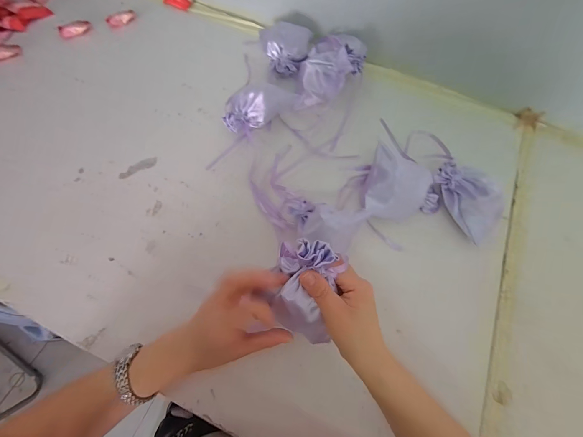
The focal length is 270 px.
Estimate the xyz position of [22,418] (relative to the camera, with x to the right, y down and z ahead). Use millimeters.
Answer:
(-264, 197, 265)

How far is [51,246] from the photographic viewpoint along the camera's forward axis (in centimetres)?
40.2

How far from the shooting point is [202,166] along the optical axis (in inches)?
18.36

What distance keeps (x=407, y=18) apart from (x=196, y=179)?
666 mm

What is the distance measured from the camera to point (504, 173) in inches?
19.66

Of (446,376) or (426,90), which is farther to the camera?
(426,90)

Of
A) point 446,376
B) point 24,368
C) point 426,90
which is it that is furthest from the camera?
point 24,368

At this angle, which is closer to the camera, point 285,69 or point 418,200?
point 418,200

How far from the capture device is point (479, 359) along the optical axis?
0.362 metres

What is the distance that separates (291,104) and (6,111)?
0.536 meters

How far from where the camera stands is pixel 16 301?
1.202 ft

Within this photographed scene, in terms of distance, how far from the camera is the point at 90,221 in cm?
42.2

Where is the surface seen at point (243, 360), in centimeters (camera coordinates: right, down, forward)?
(-6.3, 18.7, 35.5)

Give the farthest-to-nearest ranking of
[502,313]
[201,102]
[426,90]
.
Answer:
[426,90], [201,102], [502,313]

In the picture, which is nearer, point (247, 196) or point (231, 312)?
point (231, 312)

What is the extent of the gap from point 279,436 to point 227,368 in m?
0.100

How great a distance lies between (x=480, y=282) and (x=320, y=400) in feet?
0.948

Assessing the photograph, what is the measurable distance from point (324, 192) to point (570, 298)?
15.06 inches

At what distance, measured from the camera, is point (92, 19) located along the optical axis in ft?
1.942

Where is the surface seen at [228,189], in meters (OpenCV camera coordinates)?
(-0.106, -0.050, 0.453)

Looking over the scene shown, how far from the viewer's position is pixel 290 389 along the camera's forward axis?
13.47 inches

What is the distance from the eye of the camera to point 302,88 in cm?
49.0

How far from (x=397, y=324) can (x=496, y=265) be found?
19.0cm
